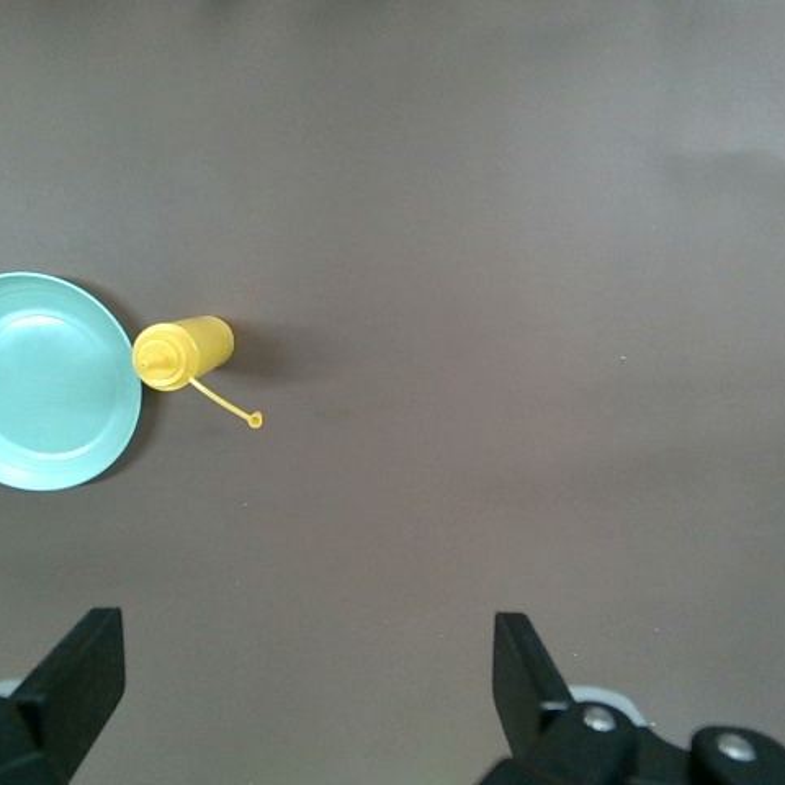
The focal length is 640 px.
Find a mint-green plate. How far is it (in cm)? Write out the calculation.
Location: (30, 380)
Edge pixels: (31, 273), (31, 489)
Size in pixels = 489 - 273 = 216 px
Actual size ~ 19.7 cm
Distance = focal length * actual size / size in pixels = 640 * 19.7 / 216 = 58.4 cm
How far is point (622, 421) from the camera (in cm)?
59.2
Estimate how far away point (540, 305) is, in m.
0.573
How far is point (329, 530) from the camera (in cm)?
61.3
